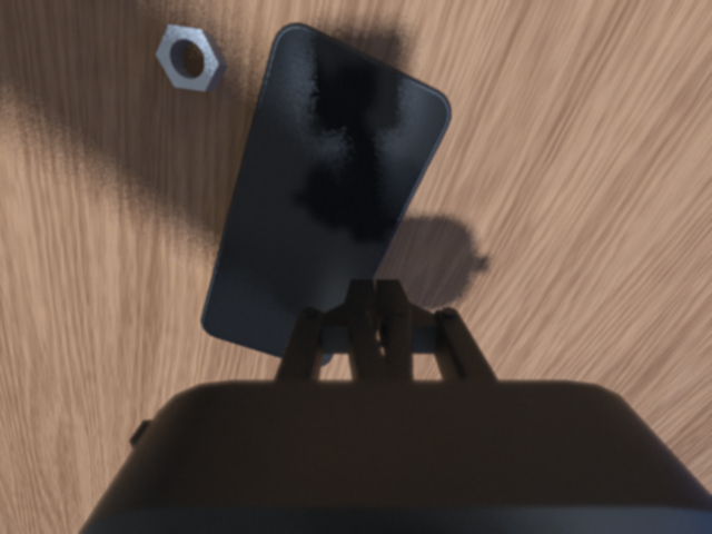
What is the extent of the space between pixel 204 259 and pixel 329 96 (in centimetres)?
9.9

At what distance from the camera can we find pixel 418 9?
124 mm

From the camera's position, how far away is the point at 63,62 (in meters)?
0.131

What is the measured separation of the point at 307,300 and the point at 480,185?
98 millimetres

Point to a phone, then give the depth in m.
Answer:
[318,185], 0.144 m

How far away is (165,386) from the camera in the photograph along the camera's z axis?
0.208 meters

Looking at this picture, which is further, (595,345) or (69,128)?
(595,345)

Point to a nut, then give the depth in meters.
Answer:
(176, 63), 0.126 meters

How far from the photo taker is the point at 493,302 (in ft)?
0.592

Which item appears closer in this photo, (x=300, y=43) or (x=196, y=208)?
(x=300, y=43)

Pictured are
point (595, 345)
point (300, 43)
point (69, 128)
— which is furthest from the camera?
point (595, 345)

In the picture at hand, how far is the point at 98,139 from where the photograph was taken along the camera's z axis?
14.4 centimetres

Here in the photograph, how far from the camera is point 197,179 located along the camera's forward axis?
0.151 m

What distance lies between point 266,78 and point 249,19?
2.2cm

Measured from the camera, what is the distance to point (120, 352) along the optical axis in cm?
19.6

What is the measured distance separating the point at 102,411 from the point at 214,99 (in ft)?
0.682

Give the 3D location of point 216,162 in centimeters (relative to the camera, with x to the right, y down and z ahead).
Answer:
(-6.1, -4.5, 14.8)

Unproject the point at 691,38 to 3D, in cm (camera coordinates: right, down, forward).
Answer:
(12.6, -8.6, 12.8)

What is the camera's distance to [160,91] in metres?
0.136
